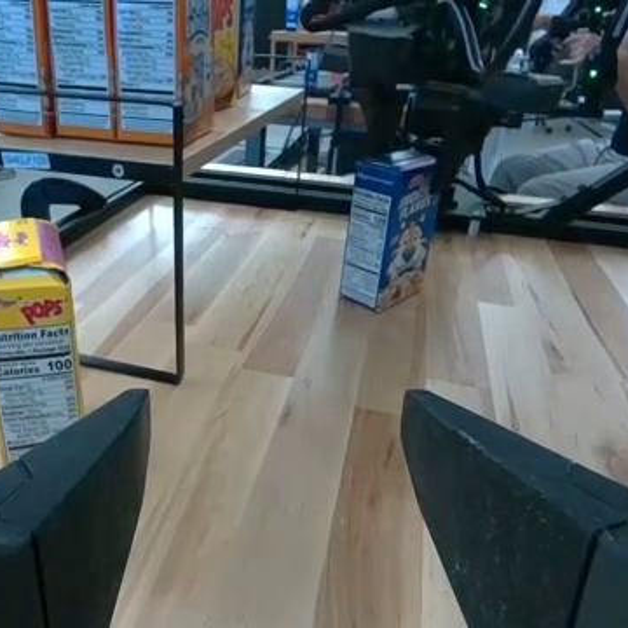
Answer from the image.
Would the orange box at 164,27 mostly fit inside a crop of the image's left half? Yes
Suppose a half-photo thumbnail must exclude the yellow cereal box at 21,293. Which half, left or right, should it show? Right
